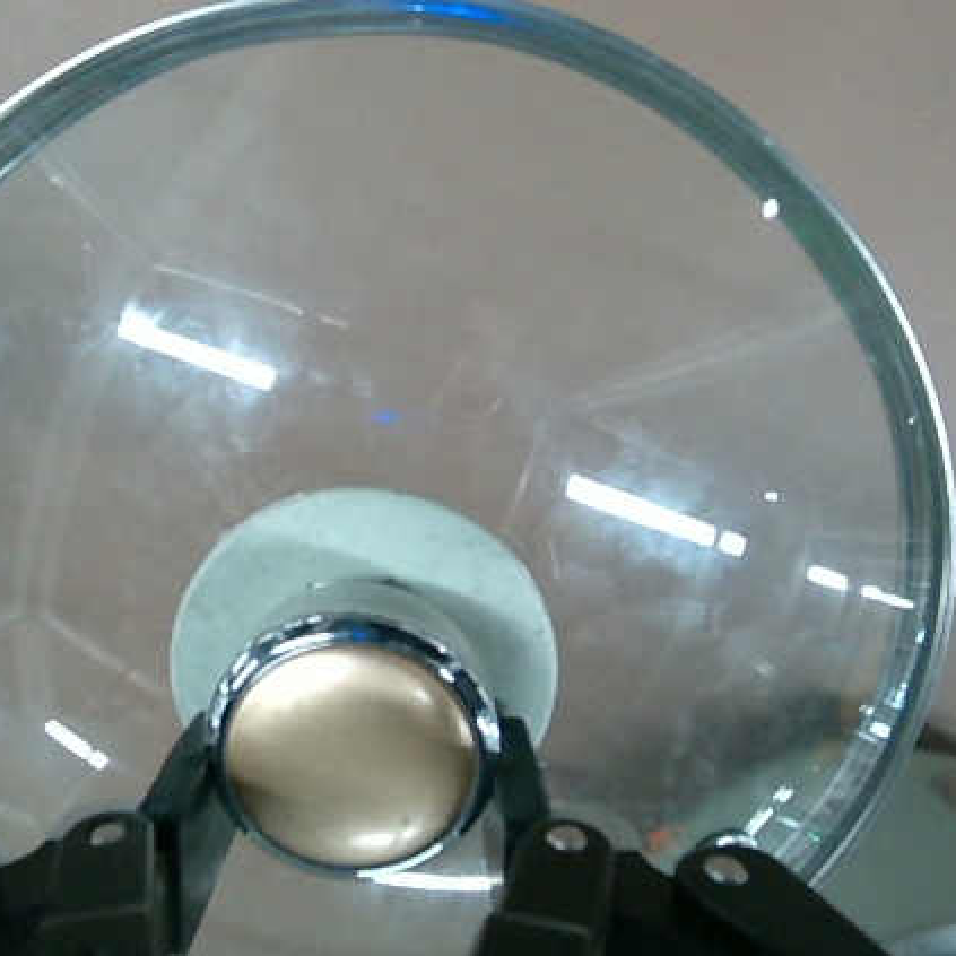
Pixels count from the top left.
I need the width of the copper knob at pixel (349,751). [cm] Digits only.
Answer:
4.4
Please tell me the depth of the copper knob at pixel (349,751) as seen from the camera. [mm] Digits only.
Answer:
131
